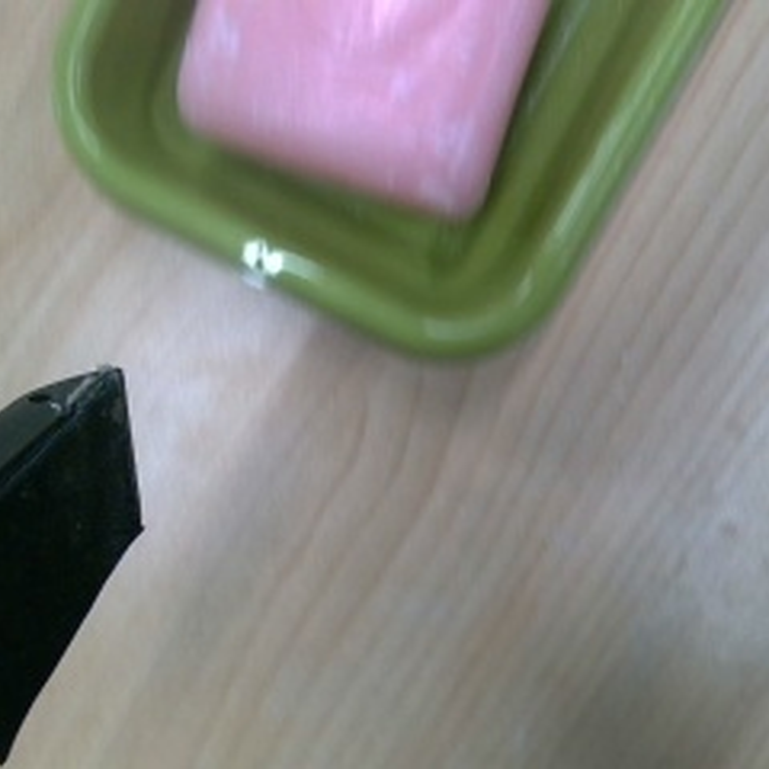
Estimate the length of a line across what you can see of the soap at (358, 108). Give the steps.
Real size: about 5.3 cm
Opposite edges: (181, 108), (511, 108)
Size in pixels = 511 - 181 = 330 px
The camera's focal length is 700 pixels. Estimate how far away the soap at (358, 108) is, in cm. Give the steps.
Depth = focal length * real size / size in pixels = 700 * 5.3 / 330 = 11.2 cm
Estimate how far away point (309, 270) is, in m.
0.113
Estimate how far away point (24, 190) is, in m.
0.154
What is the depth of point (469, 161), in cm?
10.8
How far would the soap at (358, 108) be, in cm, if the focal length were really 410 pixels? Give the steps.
Depth = focal length * real size / size in pixels = 410 * 5.3 / 330 = 6.6 cm
